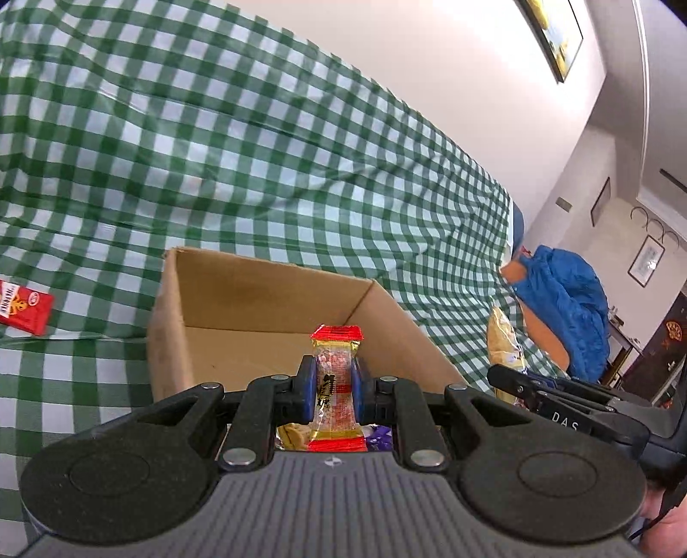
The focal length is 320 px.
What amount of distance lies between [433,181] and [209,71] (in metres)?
0.645

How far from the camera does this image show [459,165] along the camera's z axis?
0.903 m

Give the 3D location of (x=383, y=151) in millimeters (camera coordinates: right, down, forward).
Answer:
(113, -318, 695)

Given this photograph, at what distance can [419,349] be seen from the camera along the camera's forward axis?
379 millimetres

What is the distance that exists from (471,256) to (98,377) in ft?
3.733

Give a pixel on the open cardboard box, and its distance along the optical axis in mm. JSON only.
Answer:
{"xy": [275, 296], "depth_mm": 372}

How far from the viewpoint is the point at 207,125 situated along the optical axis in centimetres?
45.6

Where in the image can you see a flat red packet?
(24,306)

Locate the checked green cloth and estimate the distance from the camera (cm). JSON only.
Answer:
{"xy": [214, 172], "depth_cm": 48.9}

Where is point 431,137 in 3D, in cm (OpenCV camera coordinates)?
(26.6, -41.2, 78.6)

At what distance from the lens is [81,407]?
8.29 inches

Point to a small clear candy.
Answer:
(335,387)

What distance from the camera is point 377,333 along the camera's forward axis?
16.99 inches

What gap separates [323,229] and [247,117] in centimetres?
27.1

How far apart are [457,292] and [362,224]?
1.664ft

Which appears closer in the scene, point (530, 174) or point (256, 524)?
point (256, 524)

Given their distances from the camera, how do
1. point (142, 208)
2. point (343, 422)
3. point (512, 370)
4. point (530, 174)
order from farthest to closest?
1. point (530, 174)
2. point (142, 208)
3. point (512, 370)
4. point (343, 422)

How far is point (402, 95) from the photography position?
2.470 ft

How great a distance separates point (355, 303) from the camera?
45.4 cm

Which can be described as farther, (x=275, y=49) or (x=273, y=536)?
(x=275, y=49)

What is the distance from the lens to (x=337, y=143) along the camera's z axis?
616 millimetres
